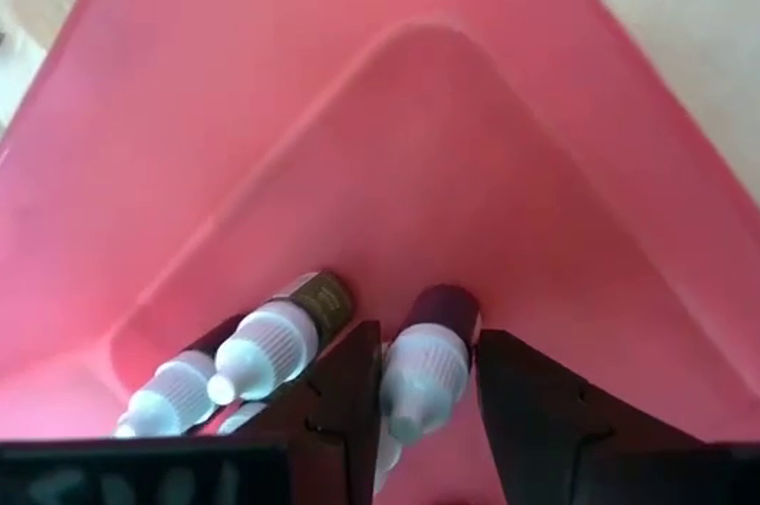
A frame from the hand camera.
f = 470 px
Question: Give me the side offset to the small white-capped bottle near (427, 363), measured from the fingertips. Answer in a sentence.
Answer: Compared with the fingertips, the small white-capped bottle near (427, 363) sits off to the side by 0.3 centimetres to the left.

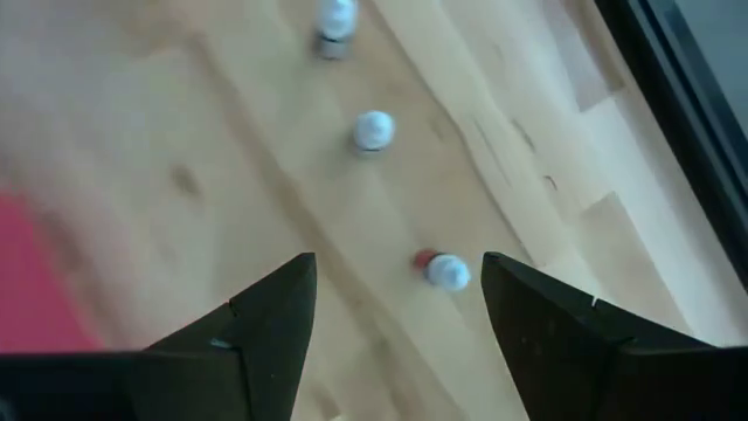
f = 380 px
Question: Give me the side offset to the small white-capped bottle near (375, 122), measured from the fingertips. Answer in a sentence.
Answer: Compared with the fingertips, the small white-capped bottle near (375, 122) sits off to the side by 1.0 centimetres to the left.

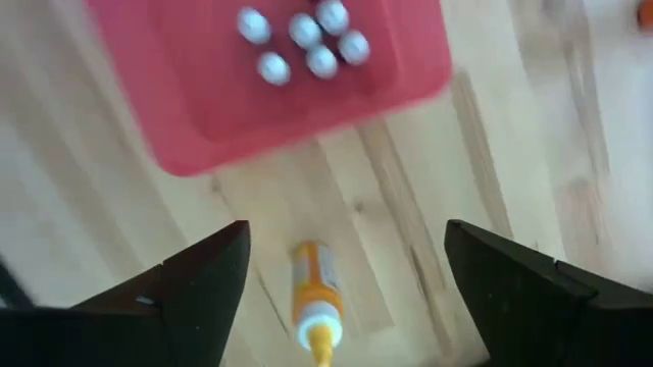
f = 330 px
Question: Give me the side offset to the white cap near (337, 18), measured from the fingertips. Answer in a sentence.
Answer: Compared with the fingertips, the white cap near (337, 18) sits off to the side by 0.4 centimetres to the left.

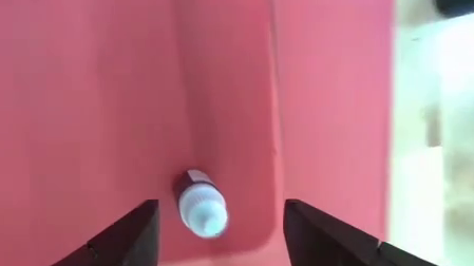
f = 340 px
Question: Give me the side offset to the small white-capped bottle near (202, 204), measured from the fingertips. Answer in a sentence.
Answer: Compared with the fingertips, the small white-capped bottle near (202, 204) sits off to the side by 0.9 centimetres to the left.

